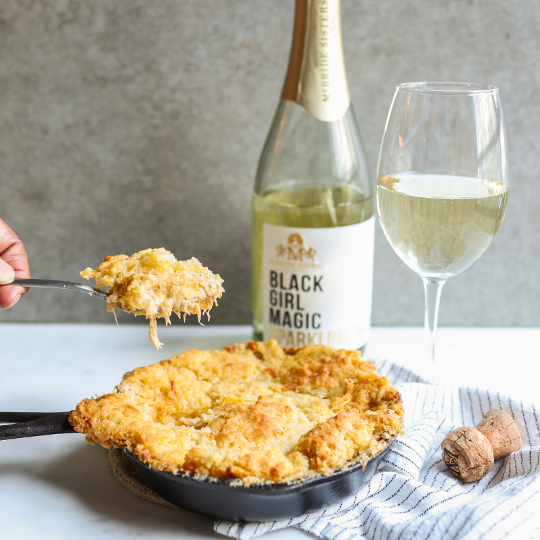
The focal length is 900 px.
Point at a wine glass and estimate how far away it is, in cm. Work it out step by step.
Position in the image: (441, 183)
Edge pixels: (427, 378), (449, 82)
Apparent size = √((449 - 427)² + (378 - 82)²) = 297 px
Physical size ≈ 19.1 cm
Depth = focal length · physical size / apparent size = 900 · 19.1 / 297 = 57.9 cm
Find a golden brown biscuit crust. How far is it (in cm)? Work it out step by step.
Position in the image: (248, 413)
Edge pixels: (69, 418), (401, 408)
Apparent size = √((401 - 69)² + (418 - 408)²) = 332 px
Physical size ≈ 19.4 cm
Depth = focal length · physical size / apparent size = 900 · 19.4 / 332 = 52.6 cm
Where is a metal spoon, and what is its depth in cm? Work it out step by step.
Position in the image: (61, 286)
Edge pixels: (4, 283), (108, 295)
Apparent size = √((108 - 4)² + (295 - 283)²) = 105 px
Physical size ≈ 6.2 cm
Depth = focal length · physical size / apparent size = 900 · 6.2 / 105 = 53.1 cm
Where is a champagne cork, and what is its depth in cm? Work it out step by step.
Position in the image: (480, 445)
Edge pixels: (447, 466), (515, 422)
Apparent size = √((515 - 447)² + (466 - 422)²) = 81 px
Physical size ≈ 4.9 cm
Depth = focal length · physical size / apparent size = 900 · 4.9 / 81 = 54.4 cm
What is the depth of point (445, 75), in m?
0.758
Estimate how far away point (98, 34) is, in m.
0.745
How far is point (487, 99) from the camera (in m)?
0.568
